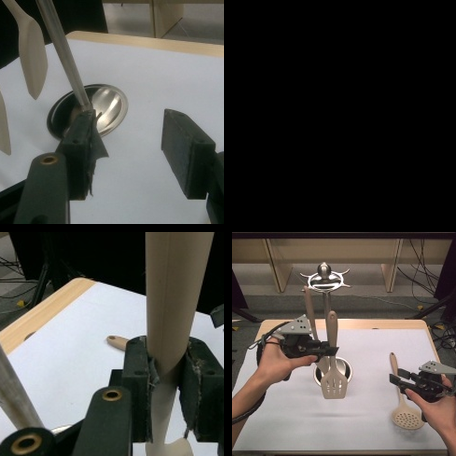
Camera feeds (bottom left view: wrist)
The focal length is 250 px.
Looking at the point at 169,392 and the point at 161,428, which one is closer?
the point at 169,392

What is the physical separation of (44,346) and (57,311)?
5.31 inches

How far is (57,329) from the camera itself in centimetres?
54.5

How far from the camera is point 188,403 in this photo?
0.280 ft

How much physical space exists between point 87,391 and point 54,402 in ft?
0.177

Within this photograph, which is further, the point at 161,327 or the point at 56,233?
the point at 56,233

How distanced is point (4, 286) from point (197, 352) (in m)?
2.090

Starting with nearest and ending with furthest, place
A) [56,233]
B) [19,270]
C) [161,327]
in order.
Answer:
[161,327]
[56,233]
[19,270]

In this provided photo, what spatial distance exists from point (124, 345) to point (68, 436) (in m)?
0.400

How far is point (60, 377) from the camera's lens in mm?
447

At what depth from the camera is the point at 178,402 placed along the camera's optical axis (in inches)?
14.98

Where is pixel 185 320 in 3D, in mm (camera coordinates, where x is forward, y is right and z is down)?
(75, 23, -8)

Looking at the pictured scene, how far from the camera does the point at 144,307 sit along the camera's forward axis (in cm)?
56.8

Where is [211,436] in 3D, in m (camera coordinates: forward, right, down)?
(0.078, 0.033, 0.031)

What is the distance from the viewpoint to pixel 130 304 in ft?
1.911

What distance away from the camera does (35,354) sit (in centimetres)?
49.7

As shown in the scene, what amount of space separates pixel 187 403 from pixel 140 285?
1379 mm

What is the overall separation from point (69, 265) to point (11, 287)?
24.98 inches

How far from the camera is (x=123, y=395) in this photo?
7.1 cm

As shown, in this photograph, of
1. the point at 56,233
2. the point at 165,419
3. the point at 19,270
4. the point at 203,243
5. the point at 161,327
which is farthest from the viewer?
the point at 19,270

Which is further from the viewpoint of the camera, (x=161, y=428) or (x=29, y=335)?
(x=29, y=335)

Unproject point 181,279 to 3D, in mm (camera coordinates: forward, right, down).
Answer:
(64, 19, -17)

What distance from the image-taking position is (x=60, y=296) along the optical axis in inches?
25.95
